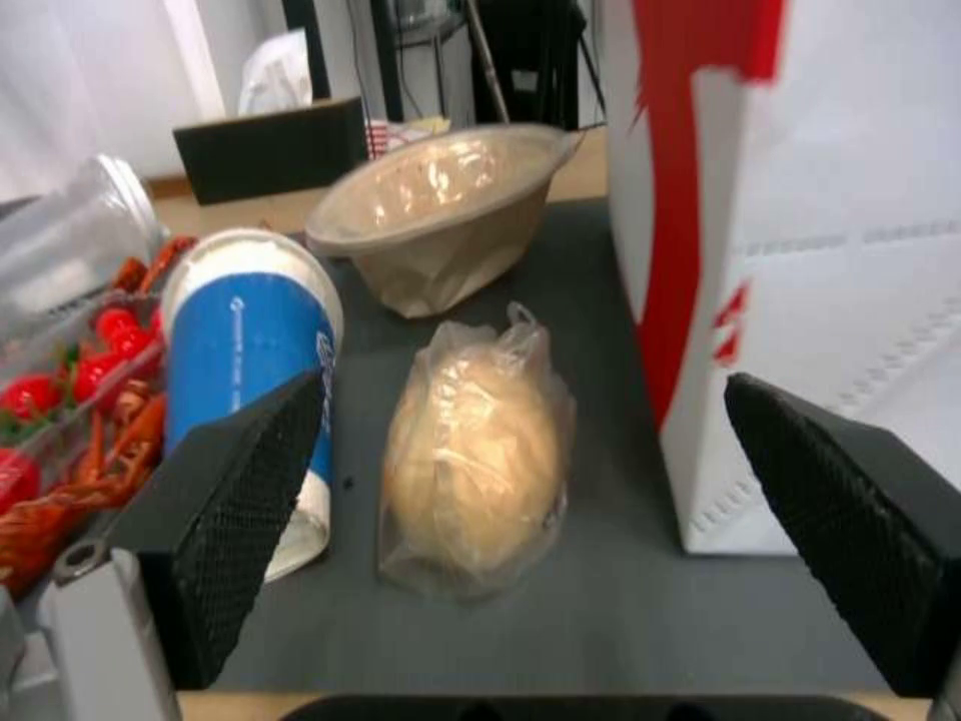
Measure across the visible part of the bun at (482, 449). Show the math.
True size ≈ 7.9 cm
Edges: (386, 440), (569, 458)
Size in pixels = √((569 - 386)² + (458 - 440)²) = 184 px
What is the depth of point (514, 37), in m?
2.614
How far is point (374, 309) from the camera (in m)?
0.390
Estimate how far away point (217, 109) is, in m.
0.752
